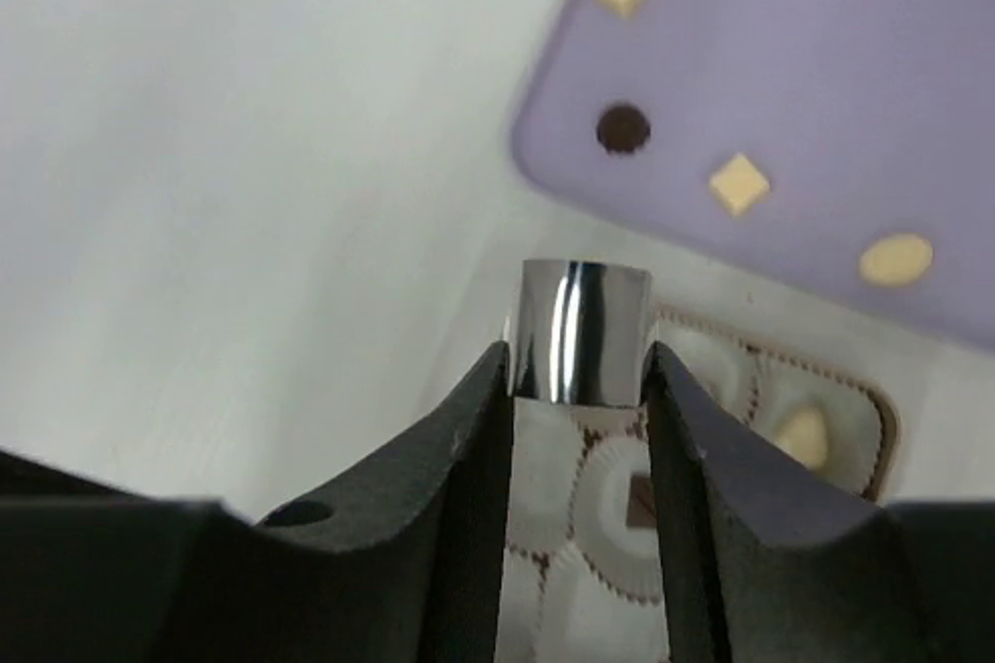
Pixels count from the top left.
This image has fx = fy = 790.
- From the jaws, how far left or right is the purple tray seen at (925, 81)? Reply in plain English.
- Approximately 18.9 centimeters to the right.
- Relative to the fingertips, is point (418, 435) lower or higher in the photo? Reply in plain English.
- In the photo, point (418, 435) appears lower than the fingertips.
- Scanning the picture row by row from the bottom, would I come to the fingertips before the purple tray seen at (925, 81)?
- Yes.
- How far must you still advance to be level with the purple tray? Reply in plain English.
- Roughly 26.9 centimeters ahead of the tips.
